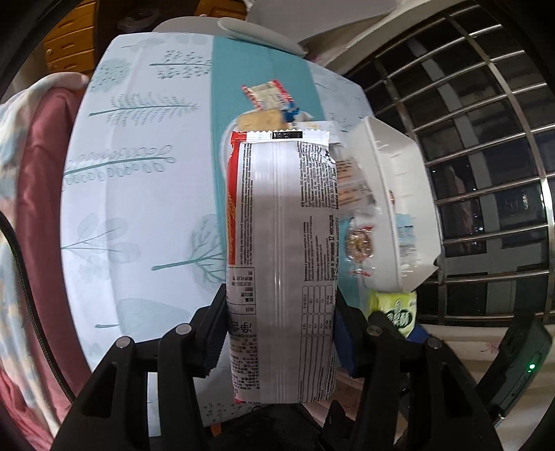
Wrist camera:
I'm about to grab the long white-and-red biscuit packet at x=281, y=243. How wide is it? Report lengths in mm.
Around 53 mm.
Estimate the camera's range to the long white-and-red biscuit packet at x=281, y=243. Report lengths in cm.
Around 9.9 cm.
